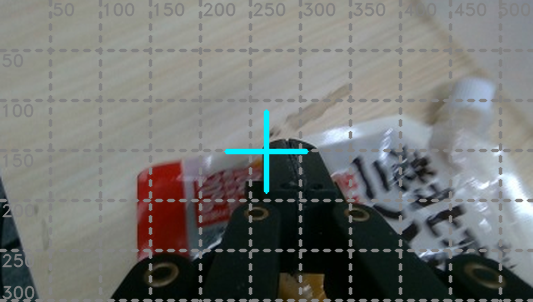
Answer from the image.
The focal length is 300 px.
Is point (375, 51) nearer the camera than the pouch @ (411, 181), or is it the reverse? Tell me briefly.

Of the pouch @ (411, 181) and point (375, 51), the one nearer the lens is the pouch @ (411, 181).

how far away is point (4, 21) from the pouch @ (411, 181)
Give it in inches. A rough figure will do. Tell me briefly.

Straight-line distance, the pouch @ (411, 181) to point (4, 21): 9 inches.

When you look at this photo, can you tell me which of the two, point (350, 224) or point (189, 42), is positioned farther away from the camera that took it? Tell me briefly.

Checking point (350, 224) against point (189, 42), the farther from the camera turns out to be point (189, 42).

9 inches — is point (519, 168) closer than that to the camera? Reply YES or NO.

YES

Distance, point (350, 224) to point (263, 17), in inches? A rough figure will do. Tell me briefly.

The distance from point (350, 224) to point (263, 17) is 6 inches.

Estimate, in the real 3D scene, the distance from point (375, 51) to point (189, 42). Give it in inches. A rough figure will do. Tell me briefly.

Point (189, 42) lies at a distance from point (375, 51) of about 4 inches.

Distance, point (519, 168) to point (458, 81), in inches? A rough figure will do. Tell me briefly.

Point (519, 168) and point (458, 81) sit about 2 inches from each other.

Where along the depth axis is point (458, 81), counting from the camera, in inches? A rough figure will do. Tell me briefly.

The z-distance from the camera to point (458, 81) is 6 inches.

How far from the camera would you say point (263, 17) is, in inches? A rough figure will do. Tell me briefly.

The camera is separated from point (263, 17) by 7 inches.

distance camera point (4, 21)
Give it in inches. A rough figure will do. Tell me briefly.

The distance between the lens and point (4, 21) is 7 inches.

